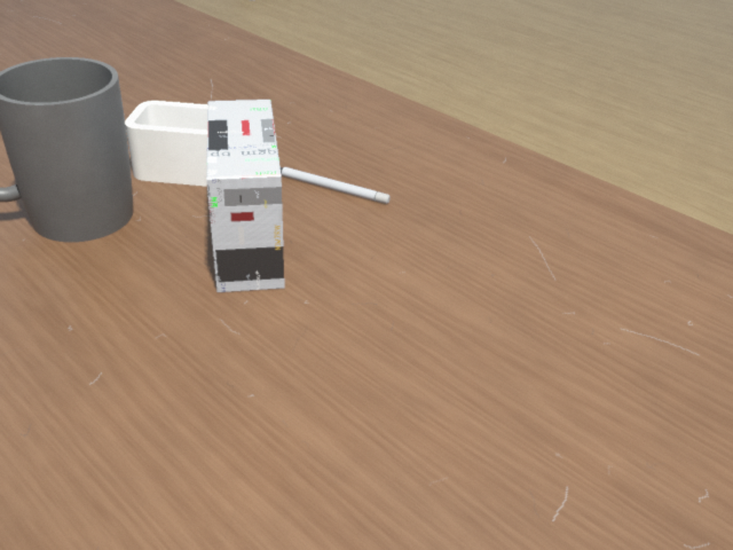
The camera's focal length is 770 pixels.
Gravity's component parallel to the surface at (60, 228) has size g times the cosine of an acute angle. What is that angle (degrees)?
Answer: 5°.
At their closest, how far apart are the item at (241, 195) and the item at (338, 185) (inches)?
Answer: 1.4 inches.
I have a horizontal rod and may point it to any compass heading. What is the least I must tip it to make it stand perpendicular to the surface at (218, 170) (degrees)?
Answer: 90°.
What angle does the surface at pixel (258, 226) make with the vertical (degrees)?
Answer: 0°.
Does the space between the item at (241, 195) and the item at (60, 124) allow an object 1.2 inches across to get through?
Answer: Yes.
